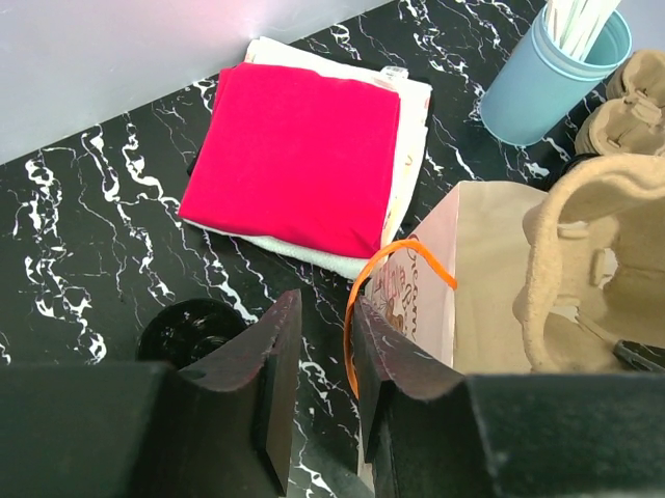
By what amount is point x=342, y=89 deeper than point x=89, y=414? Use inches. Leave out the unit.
18.6
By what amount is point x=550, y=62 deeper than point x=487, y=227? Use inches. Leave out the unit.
7.9
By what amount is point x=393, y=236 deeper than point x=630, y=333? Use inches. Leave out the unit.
12.2
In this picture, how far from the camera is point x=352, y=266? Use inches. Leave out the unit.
18.3
